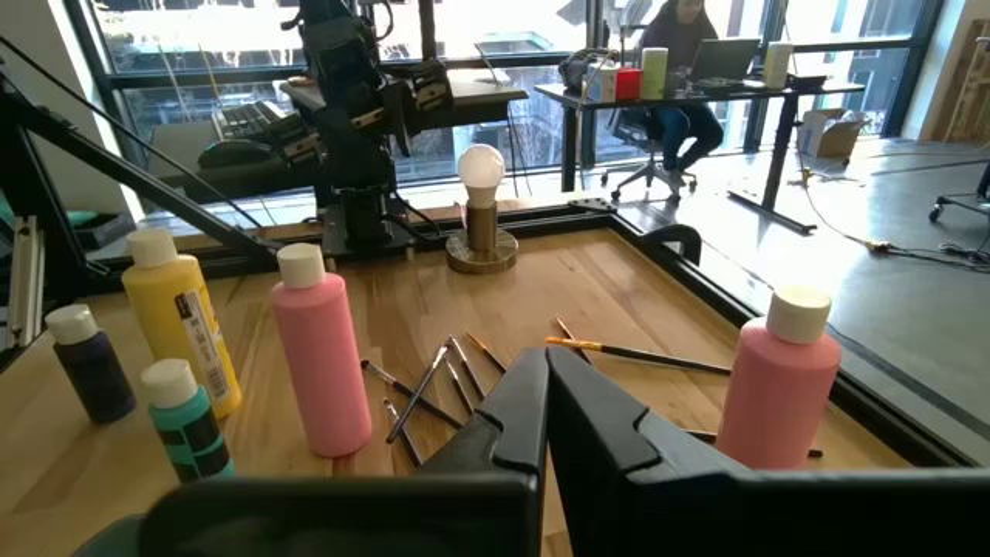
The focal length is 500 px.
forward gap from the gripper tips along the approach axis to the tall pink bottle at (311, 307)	8 inches
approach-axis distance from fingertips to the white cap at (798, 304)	5 inches
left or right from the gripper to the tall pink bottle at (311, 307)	left
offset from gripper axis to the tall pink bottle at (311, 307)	left: 5 inches; down: 3 inches
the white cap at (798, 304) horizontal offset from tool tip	right: 5 inches
